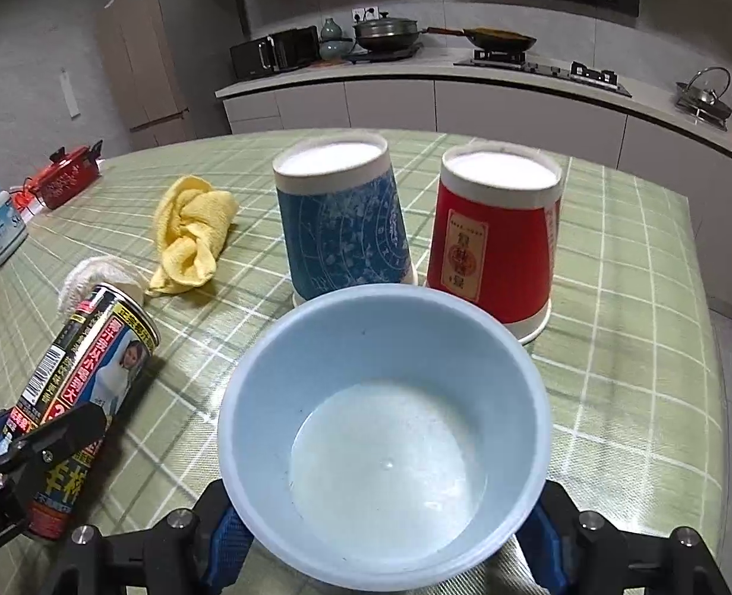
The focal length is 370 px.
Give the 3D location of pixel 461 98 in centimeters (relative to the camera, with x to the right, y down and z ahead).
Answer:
(36.5, -80.5, 127.1)

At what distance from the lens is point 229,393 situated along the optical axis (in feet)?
0.29

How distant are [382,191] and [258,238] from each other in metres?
0.15

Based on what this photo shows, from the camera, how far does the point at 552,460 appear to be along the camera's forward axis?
0.12 metres

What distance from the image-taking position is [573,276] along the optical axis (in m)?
0.19

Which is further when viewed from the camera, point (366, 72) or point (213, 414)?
point (366, 72)

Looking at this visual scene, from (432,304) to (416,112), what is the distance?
1.54m

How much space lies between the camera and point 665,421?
117 mm

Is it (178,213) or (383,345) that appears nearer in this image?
(383,345)

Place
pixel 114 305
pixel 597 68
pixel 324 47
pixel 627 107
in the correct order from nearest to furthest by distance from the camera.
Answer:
pixel 114 305 < pixel 627 107 < pixel 597 68 < pixel 324 47

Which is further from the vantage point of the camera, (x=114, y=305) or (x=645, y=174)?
(x=645, y=174)

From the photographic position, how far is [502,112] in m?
1.22

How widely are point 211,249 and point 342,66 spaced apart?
1681 mm

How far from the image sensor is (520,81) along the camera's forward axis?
3.632ft

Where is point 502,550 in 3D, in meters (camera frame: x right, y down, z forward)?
(0.048, 0.087, 0.098)

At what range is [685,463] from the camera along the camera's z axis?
0.329 feet

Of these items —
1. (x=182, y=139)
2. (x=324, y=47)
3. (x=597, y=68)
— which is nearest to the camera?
(x=597, y=68)

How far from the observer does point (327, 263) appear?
16.1 cm

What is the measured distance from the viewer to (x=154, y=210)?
37.0 cm

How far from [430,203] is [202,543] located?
259 millimetres

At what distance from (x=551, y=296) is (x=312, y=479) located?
0.16 m

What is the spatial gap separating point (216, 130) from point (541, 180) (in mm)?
2353

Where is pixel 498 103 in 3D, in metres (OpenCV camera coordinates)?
(0.495, -0.769, 1.208)
